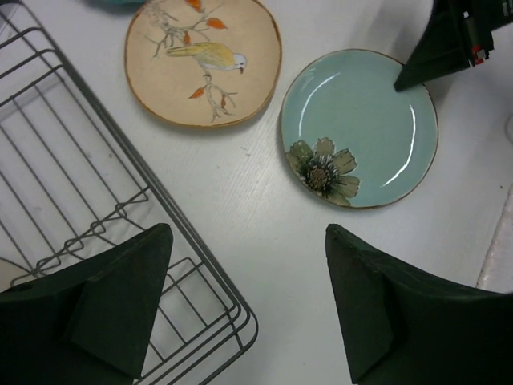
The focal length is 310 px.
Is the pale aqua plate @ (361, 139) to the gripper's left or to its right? right
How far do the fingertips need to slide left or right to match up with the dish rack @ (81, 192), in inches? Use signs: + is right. -8
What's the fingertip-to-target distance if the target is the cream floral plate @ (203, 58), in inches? 13
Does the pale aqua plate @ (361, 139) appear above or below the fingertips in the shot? above
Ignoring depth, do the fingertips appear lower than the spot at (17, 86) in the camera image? yes
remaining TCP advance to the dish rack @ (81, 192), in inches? 6
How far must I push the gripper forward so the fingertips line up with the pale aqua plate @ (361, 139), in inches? 9
